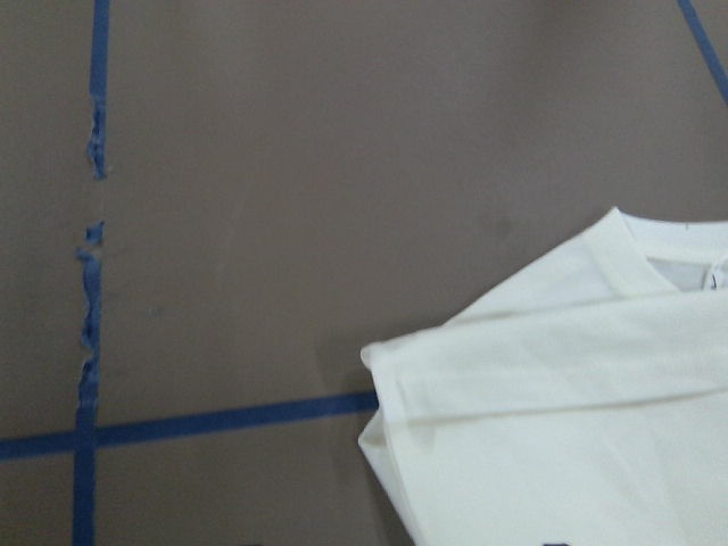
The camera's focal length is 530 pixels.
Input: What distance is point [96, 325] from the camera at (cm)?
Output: Its depth is about 26.7 centimeters.
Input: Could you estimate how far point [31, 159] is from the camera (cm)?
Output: I'd estimate 29.8 centimeters.
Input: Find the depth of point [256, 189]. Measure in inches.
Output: Depth: 11.8 inches.
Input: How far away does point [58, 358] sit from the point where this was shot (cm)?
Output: Point [58, 358] sits about 26.0 centimeters away.
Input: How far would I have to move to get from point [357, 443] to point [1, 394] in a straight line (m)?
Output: About 0.172 meters apart.
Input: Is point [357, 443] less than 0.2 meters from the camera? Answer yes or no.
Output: No
